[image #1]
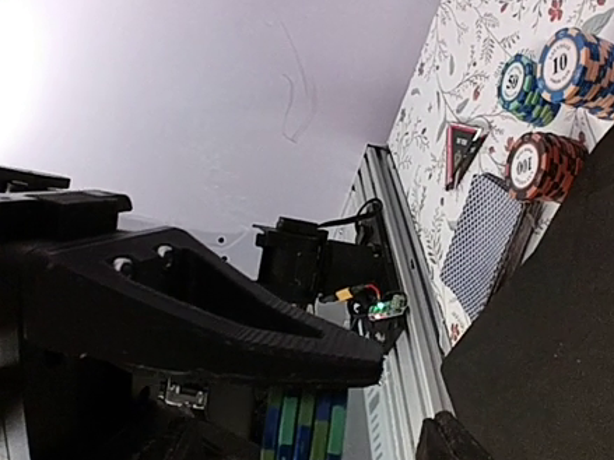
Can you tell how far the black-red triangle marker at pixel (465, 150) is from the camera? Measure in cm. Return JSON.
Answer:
{"answer_cm": 37.7}
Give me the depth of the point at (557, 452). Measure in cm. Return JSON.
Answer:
{"answer_cm": 21.1}
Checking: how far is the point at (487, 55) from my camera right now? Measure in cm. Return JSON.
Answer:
{"answer_cm": 37.3}
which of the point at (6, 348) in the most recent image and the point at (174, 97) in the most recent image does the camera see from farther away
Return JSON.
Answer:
{"answer": "point at (174, 97) in the most recent image"}
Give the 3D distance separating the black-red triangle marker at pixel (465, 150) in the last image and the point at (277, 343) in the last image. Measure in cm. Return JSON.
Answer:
{"answer_cm": 32.2}
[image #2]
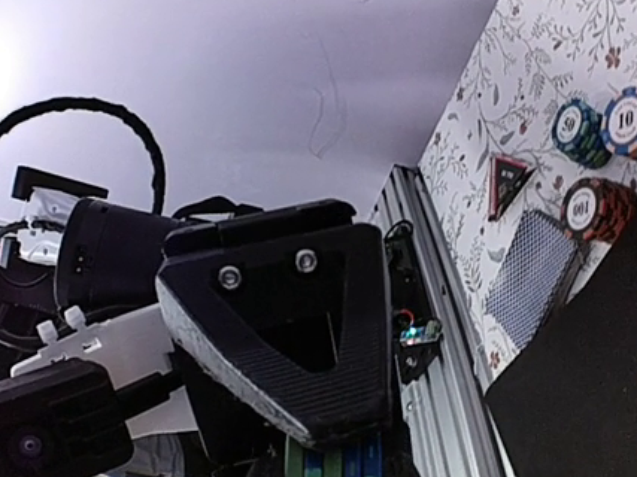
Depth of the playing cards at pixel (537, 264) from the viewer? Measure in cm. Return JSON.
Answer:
{"answer_cm": 33.4}
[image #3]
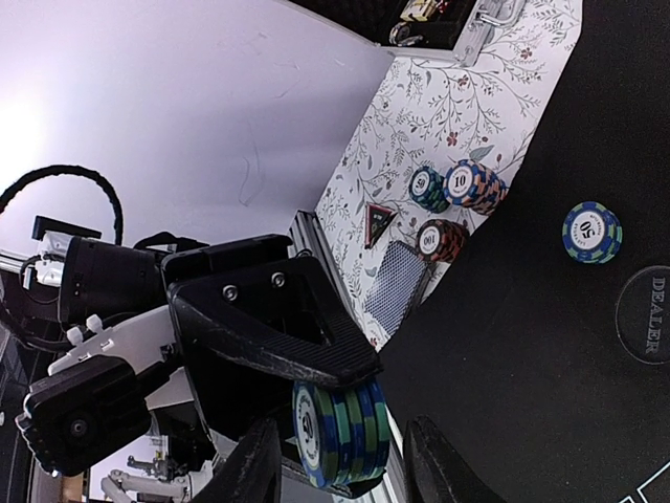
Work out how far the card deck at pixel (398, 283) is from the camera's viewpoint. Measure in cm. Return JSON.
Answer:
{"answer_cm": 36.7}
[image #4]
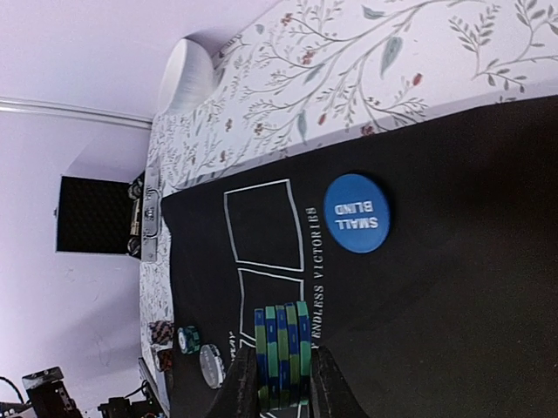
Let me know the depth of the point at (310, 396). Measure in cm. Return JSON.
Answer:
{"answer_cm": 7.6}
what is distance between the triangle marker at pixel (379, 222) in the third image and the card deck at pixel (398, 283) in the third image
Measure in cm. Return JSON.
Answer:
{"answer_cm": 10.5}
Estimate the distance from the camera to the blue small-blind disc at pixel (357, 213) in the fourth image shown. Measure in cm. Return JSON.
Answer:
{"answer_cm": 17.4}
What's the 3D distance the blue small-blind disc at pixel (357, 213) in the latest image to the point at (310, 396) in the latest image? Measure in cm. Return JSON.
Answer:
{"answer_cm": 11.8}
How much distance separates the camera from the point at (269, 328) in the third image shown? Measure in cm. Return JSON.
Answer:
{"answer_cm": 10.9}
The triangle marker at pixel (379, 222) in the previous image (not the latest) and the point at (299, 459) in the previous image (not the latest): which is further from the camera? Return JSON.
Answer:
{"answer": "triangle marker at pixel (379, 222) in the previous image (not the latest)"}
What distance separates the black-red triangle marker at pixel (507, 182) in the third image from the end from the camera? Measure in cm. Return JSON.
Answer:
{"answer_cm": 41.1}
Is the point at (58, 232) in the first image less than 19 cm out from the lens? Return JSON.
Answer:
{"answer": true}
